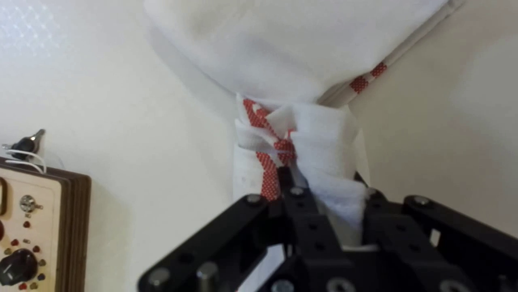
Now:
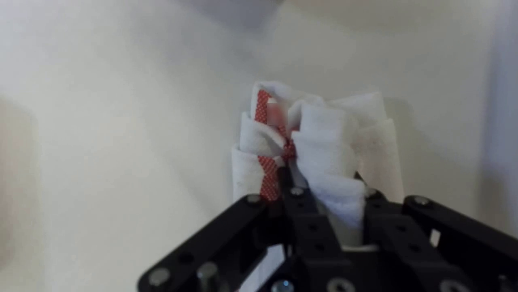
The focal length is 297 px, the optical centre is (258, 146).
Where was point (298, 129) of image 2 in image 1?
moved
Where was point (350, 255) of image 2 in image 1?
on the gripper
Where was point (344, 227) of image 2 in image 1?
on the gripper
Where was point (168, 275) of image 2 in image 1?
on the gripper
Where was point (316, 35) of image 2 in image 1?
[380, 182]
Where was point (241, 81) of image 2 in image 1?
hidden
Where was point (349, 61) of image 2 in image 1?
hidden
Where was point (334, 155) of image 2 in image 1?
moved
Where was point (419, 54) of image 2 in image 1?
[480, 214]
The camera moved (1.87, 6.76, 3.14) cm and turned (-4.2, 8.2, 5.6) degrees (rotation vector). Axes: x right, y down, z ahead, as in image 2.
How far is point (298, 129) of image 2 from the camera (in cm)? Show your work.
In image 1: it moved, so can't triangulate
Depth by eye: about 16.2 cm
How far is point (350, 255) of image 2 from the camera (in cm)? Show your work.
In image 1: it moves with the camera, so can't triangulate
Depth by eye: about 9.5 cm
